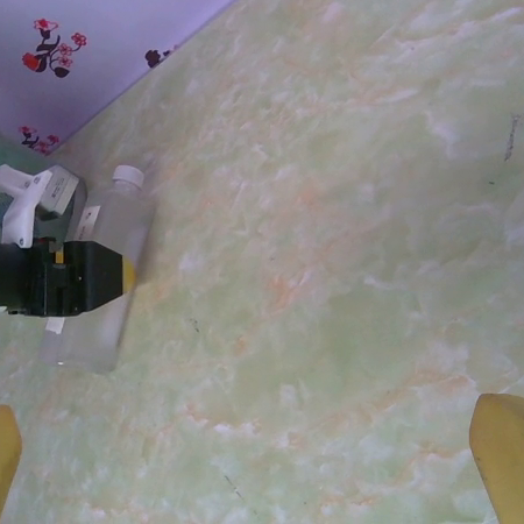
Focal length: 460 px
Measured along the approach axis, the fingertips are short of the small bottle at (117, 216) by 13.3 inches.
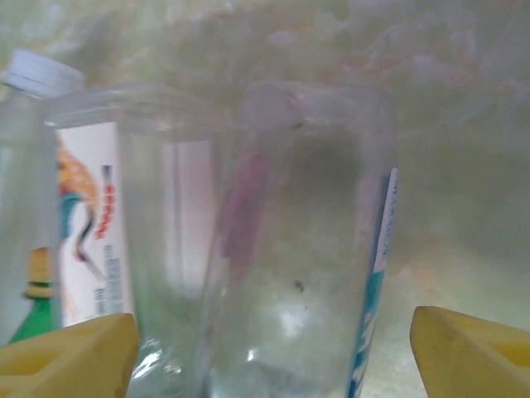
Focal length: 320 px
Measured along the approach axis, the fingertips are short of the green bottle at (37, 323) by 1.4 inches.
